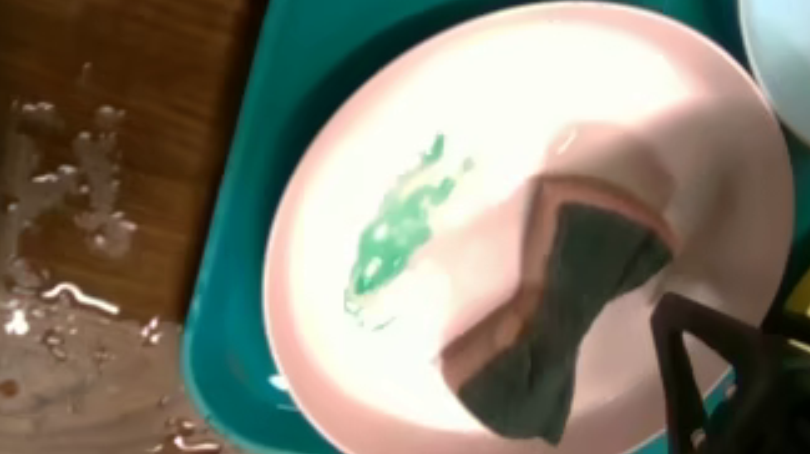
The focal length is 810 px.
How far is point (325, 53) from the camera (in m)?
0.25
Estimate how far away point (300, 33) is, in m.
0.24
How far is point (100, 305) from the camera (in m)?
0.28
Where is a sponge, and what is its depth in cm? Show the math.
Position in the image: (596, 240)
Endpoints: (487, 428), (619, 191)
Size in the image = √((619 − 487)² + (428 − 191)²) = 271 px
Physical size ≈ 9.4 cm
Distance from the camera = focal length × physical size ÷ size in the image = 810 × 9.4 ÷ 271 = 28.1 cm
